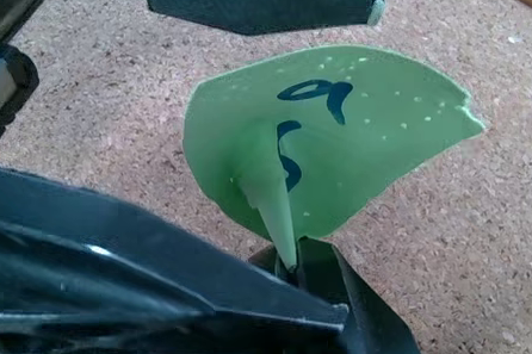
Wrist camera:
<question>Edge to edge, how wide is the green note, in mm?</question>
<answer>49 mm.</answer>
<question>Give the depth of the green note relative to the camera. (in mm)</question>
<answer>99 mm.</answer>
